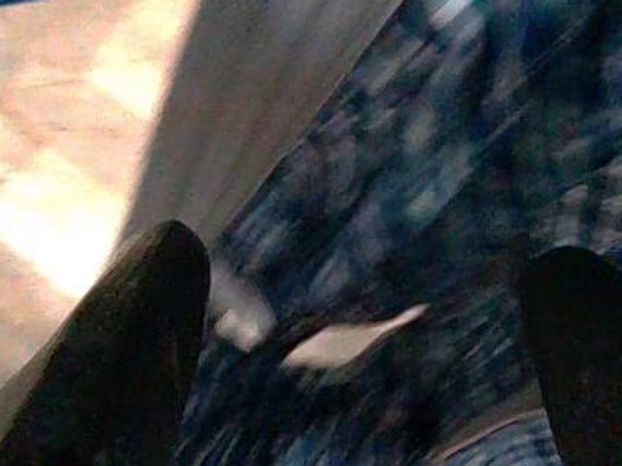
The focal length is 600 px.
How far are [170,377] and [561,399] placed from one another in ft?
0.183

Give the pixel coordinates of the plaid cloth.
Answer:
[549, 100]

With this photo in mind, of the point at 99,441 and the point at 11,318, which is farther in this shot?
the point at 11,318

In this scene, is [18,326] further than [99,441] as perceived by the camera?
Yes

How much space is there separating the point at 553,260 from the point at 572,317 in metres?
0.013

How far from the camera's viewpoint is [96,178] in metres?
0.839

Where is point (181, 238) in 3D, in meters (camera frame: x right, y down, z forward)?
(-0.020, 0.001, 0.093)

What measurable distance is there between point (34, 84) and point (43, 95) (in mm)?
22

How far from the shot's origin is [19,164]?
0.811 metres

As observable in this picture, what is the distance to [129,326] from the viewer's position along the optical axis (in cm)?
6.9

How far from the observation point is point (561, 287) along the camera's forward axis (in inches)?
3.36

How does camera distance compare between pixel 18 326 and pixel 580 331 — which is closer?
pixel 580 331

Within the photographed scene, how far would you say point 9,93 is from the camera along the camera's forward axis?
0.854 metres

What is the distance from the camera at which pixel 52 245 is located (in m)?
0.772

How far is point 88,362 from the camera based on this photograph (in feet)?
0.209

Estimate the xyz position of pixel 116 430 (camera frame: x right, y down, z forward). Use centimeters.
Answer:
(-2.0, 2.0, 6.1)

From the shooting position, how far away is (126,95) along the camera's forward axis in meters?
0.919
